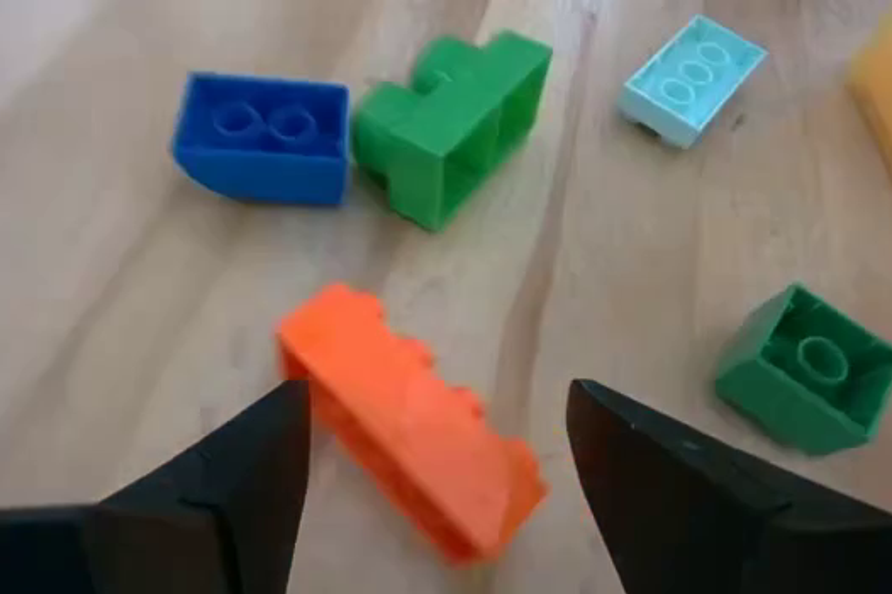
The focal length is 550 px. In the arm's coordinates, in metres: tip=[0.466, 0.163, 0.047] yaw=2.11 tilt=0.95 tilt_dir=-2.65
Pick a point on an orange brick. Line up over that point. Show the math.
Orange brick: pixel (416, 445)
Spot straight below the gripper: (445, 402)
Gap right in the image ~ -0.005 m
Gap up in the image ~ -0.009 m
Image right, in the arm's axes = (cos(yaw), sin(yaw)) = (cos(2.11), sin(2.11)) = (-0.513, 0.858)
Image up, in the arm's axes = (-sin(yaw), cos(yaw)) = (-0.858, -0.513)
Move = gap right * image right + gap up * image up = -0.005 * (-0.513, 0.858) + (-0.009) * (-0.858, -0.513) = (0.010, 0.000) m
New position = tip + move = (0.466, 0.163) + (0.010, 0.000) = (0.476, 0.163) m
Length of the move = sqrt(0.010**2 + 0.000**2) = 0.010 m
Lined up before the move (within 0.02 m)? 0.010 < 0.02, so yes
